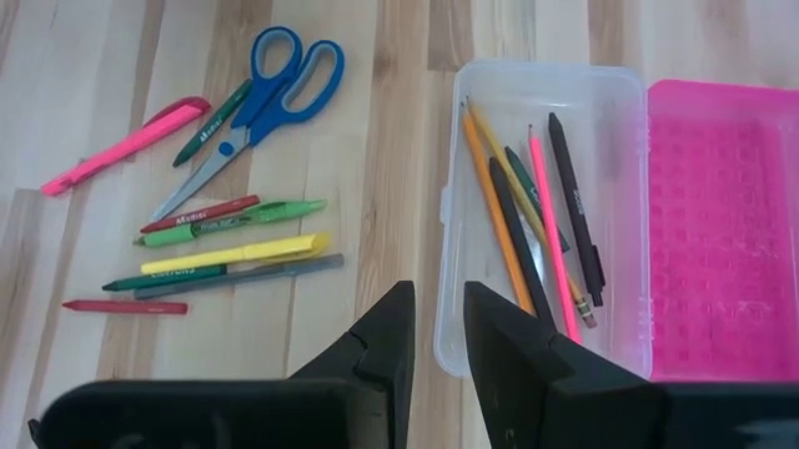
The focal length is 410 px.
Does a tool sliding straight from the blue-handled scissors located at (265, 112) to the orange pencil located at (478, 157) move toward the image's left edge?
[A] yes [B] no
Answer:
B
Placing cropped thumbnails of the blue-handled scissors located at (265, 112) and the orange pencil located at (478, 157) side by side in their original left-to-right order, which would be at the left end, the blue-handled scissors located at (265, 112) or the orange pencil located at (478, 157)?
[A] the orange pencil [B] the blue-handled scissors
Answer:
B
